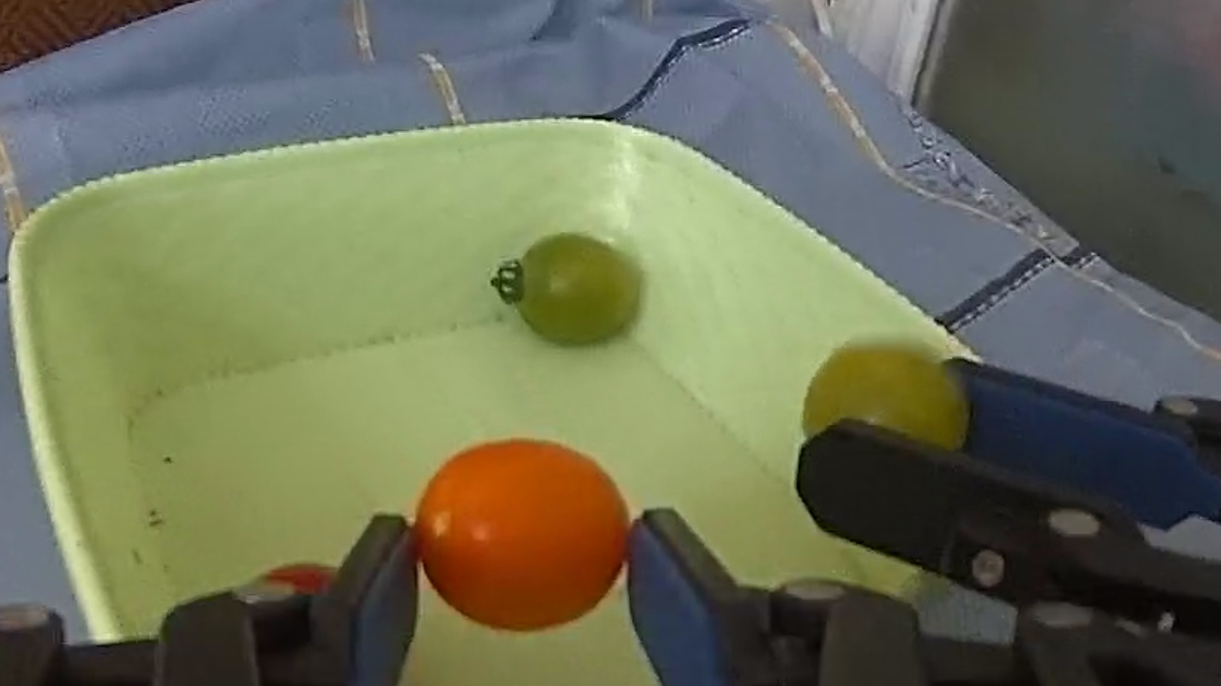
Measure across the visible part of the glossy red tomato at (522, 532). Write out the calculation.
True span ≈ 2.5 cm
Edges: (522, 441), (522, 629)
Span in pixels = 629 - 441 = 188 px
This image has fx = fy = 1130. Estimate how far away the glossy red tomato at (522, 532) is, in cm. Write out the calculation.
Depth = focal length · true span / span in pixels = 1130 · 2.5 / 188 = 15.0 cm
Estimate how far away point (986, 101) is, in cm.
51.0
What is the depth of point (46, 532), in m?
0.219
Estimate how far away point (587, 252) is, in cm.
29.0
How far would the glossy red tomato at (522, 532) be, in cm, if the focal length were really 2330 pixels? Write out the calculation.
Depth = focal length · true span / span in pixels = 2330 · 2.5 / 188 = 31.0 cm
